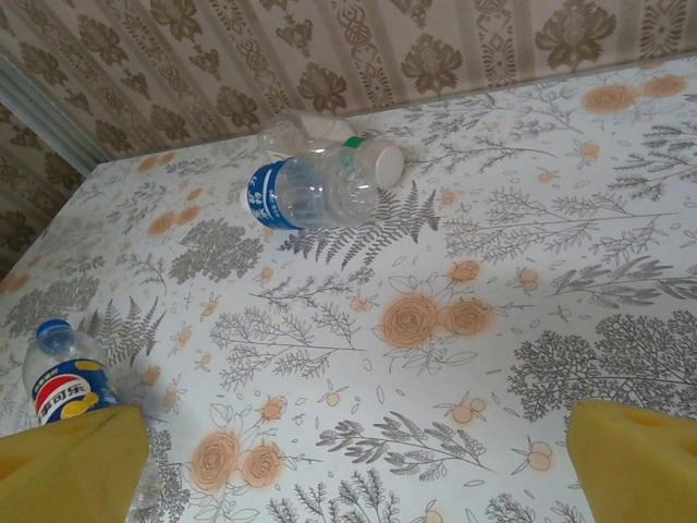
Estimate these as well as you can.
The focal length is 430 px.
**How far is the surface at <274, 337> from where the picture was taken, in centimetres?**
35.2

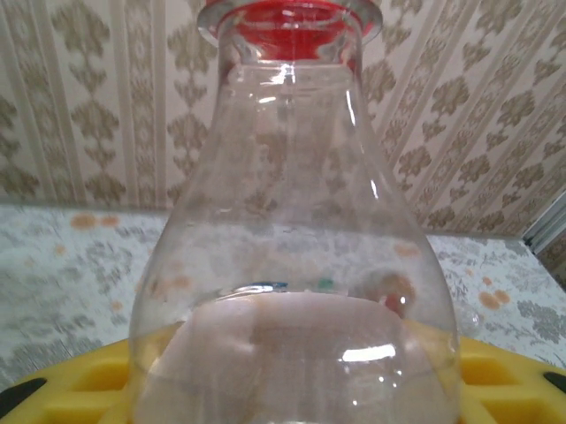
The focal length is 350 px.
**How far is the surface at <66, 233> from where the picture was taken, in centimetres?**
55.9

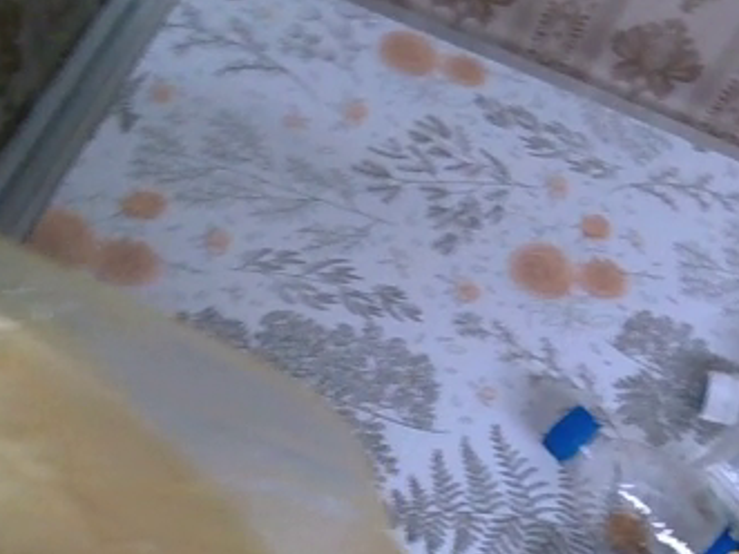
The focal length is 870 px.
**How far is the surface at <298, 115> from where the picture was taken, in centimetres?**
56.5

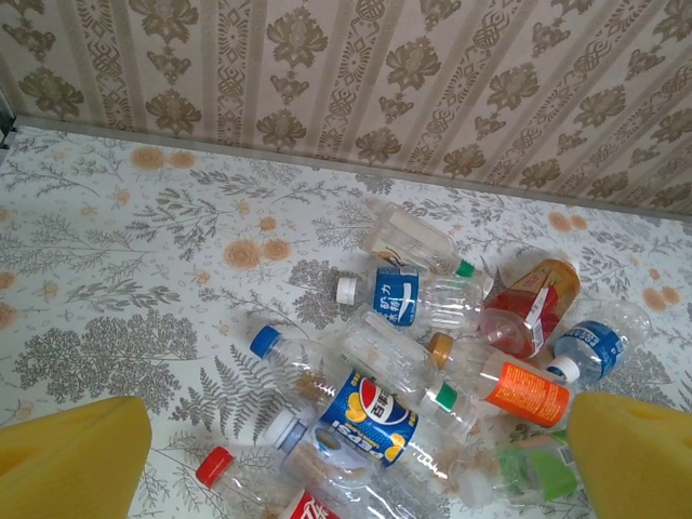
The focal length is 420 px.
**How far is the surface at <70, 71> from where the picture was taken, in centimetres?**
49.5

